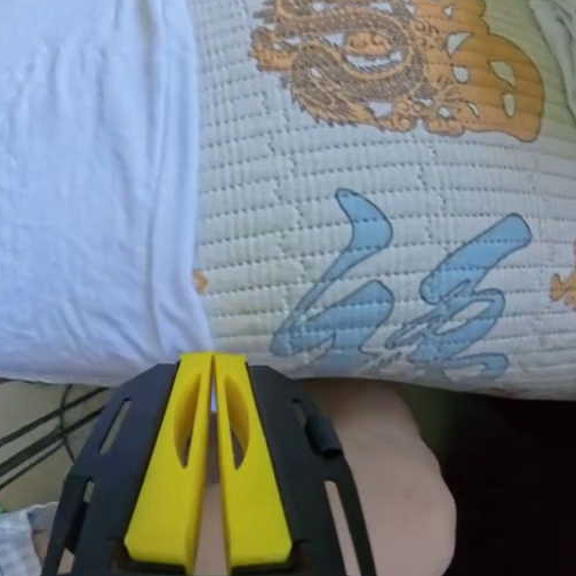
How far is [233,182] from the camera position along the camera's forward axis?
161 millimetres

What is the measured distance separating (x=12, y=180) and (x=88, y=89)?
83mm

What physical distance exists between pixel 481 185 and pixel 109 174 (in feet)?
0.660

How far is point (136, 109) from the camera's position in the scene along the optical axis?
167 mm

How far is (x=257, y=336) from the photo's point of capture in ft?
0.559

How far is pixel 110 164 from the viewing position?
0.166 m

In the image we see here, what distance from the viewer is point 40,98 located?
0.561 feet

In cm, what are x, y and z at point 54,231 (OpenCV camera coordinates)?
(-14.2, -4.3, 16.8)

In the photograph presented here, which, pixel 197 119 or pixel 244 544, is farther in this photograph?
pixel 197 119

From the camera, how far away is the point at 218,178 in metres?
0.162

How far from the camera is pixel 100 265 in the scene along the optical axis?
0.550 feet

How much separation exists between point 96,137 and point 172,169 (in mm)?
60

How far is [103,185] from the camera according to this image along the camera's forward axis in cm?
16.6

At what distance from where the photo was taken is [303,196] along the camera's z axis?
0.158 metres

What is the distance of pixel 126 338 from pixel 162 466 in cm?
13.6

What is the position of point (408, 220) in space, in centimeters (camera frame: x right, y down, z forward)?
(5.9, -3.4, 15.6)

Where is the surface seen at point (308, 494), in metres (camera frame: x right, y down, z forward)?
(0.006, 0.046, 0.064)

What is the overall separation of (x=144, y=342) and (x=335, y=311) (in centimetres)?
11.3

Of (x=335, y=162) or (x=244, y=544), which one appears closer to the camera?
(x=244, y=544)

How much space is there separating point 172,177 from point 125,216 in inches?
1.34
